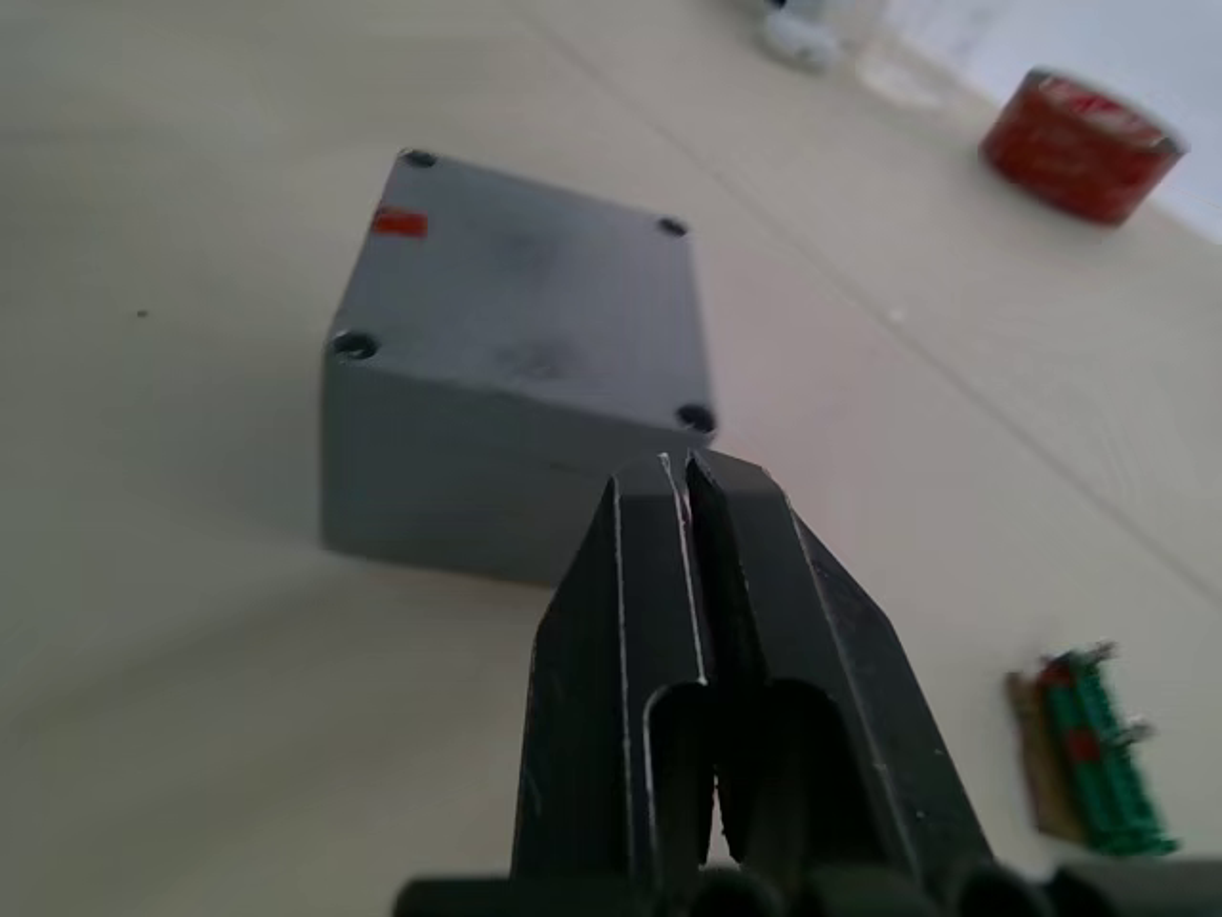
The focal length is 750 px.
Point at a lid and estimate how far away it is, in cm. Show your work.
Position in the image: (526, 287)
Edges: (361, 250), (702, 341)
Apparent span = √((702 - 361)² + (341 - 250)²) = 353 px
Physical span ≈ 7.5 cm
Depth = focal length × physical span / apparent span = 750 × 7.5 / 353 = 15.9 cm
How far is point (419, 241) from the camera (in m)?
0.161
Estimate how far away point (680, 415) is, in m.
0.148
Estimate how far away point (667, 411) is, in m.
0.145
